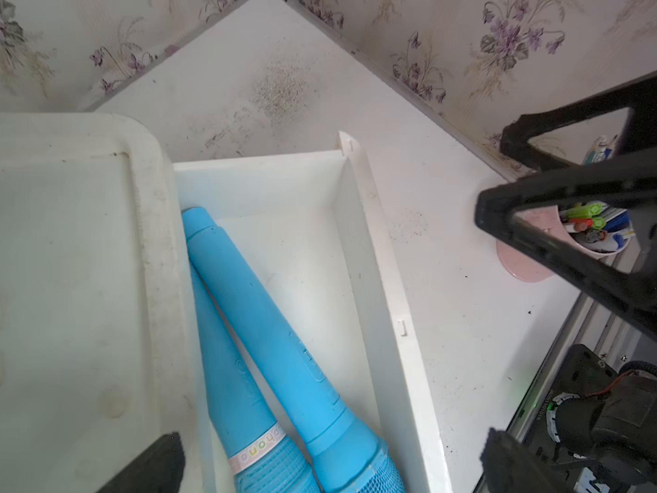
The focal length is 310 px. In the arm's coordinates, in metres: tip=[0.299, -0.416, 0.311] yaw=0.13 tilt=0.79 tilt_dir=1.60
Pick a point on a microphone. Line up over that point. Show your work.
Microphone: at (357, 473)
Where the gripper would land: (318, 413)
Offset right in the picture ≈ 0.023 m
Offset up in the picture ≈ -0.030 m
Picture right, in the arm's axes = (cos(yaw), sin(yaw)) = (cos(0.13), sin(0.13)) = (0.992, 0.130)
Picture up, in the arm's axes = (-sin(yaw), cos(yaw)) = (-0.130, 0.992)
Move = offset right * picture right + offset up * picture up = 0.023 * (0.992, 0.130) + (-0.030) * (-0.130, 0.992) = (0.027, -0.027) m
Goal = tip + move = (0.299, -0.416) + (0.027, -0.027) = (0.326, -0.443) m
Length of the move = sqrt(0.027^2 + (-0.027)^2) = 0.038 m
Lined up already (within 0.02 m)? 0.038 >= 0.02, so no
